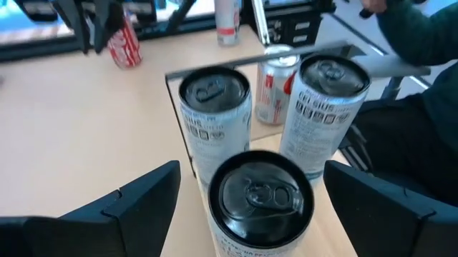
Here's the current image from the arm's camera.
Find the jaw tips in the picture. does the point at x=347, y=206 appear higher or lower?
Lower.
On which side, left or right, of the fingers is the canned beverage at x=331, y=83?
Right.
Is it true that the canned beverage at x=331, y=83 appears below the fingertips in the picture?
No.
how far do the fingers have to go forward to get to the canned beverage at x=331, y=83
0.086m.
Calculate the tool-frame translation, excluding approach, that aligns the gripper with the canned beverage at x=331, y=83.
Right by 0.068m; up by 0.029m.
